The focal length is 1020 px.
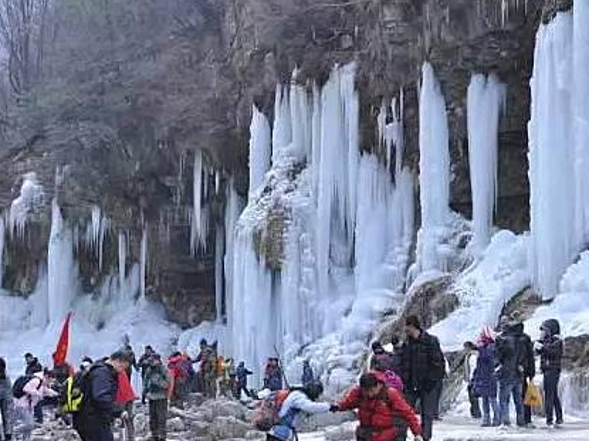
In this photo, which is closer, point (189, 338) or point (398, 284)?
point (398, 284)

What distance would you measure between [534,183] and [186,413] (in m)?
7.63

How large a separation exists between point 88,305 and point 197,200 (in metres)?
5.68

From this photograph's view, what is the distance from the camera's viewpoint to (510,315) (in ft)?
59.4

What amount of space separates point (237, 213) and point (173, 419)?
14512 mm

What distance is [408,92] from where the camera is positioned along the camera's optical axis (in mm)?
25689

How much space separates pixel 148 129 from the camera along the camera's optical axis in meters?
33.9

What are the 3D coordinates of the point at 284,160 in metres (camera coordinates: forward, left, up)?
(27.56, 0.27, 1.61)

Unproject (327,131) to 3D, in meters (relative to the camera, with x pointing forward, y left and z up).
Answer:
(26.43, -0.84, 2.31)

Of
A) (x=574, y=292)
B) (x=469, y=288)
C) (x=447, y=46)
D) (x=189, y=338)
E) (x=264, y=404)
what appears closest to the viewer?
(x=264, y=404)

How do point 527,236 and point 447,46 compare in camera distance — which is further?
point 447,46

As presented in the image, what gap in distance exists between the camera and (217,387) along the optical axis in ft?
79.7

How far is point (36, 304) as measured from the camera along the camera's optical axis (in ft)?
110

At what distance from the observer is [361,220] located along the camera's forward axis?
82.7ft

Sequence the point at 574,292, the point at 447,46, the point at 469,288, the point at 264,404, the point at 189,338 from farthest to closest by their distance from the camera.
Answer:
the point at 189,338 > the point at 447,46 > the point at 469,288 > the point at 574,292 > the point at 264,404

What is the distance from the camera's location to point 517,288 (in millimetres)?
19313

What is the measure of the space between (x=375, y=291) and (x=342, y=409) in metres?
16.5

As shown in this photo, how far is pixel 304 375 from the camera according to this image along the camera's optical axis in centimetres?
2165

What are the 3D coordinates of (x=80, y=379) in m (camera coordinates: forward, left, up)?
(7.88, 1.66, -1.24)

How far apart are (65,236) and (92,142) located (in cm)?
322

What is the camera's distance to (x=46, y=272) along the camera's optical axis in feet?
111

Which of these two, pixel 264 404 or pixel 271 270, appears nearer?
pixel 264 404

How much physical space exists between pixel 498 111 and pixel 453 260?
369 cm
